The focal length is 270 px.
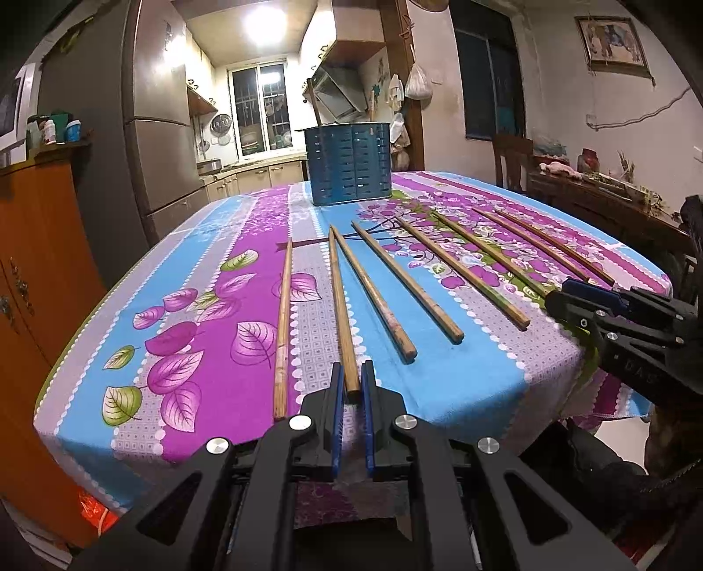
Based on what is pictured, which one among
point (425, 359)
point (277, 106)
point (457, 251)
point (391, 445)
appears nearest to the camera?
point (391, 445)

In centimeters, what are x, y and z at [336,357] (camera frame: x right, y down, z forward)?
(-0.8, 3.2, 14.8)

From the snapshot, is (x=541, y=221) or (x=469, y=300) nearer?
(x=469, y=300)

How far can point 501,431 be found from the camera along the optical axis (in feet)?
0.40

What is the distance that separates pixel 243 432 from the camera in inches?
4.27

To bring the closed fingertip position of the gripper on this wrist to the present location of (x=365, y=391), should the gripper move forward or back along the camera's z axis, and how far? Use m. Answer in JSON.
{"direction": "back", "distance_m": 0.034}

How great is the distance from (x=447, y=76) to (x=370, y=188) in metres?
1.61

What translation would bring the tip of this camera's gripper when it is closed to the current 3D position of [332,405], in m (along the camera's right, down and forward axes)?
(-0.006, 0.002, -0.043)

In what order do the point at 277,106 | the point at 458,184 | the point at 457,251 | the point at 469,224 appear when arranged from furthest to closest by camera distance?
1. the point at 277,106
2. the point at 458,184
3. the point at 469,224
4. the point at 457,251

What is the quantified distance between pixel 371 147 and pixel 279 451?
1.509ft

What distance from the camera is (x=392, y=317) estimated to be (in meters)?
0.17

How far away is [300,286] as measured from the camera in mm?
219

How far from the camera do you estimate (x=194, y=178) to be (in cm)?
105.7

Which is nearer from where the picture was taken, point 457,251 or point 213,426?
point 213,426

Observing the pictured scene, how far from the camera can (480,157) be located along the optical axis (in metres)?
1.61

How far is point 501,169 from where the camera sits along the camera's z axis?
1648 mm

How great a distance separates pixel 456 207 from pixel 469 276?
0.24 metres

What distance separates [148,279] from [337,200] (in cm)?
32.7

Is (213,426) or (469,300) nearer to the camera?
(213,426)

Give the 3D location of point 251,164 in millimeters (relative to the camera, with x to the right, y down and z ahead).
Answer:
(-1211, -1643, 2838)

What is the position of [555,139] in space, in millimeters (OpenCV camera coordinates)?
(1744, -1356, 1494)

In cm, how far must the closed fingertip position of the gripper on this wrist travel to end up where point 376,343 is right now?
2.9

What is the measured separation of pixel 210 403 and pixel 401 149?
69.50 inches

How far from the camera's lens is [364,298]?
195 mm

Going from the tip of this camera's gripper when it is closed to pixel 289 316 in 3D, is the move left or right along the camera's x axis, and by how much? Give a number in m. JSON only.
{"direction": "left", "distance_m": 0.042}

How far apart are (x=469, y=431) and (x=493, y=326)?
7.1cm

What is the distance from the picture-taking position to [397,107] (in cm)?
139.5
